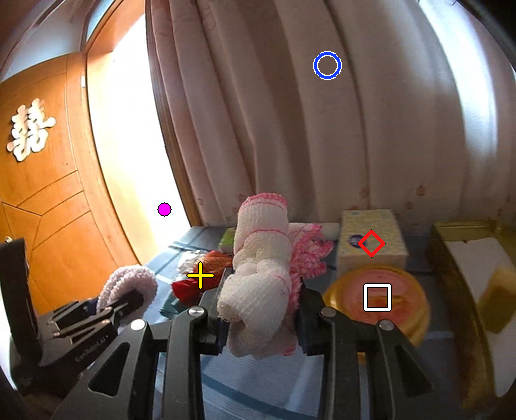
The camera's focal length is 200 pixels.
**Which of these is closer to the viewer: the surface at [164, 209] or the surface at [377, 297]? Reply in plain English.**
The closer one is the surface at [377, 297].

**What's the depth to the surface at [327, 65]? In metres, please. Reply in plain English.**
It's roughly 0.211 m from the lens.

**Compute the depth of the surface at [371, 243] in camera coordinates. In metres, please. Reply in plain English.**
Approximately 0.223 m.

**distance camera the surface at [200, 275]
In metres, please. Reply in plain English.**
Roughly 0.271 m from the viewpoint.

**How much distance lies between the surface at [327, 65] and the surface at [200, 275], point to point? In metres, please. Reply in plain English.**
Looks like 0.362 m.

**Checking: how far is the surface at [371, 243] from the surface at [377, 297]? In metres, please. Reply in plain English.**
My estimate is 0.090 m.

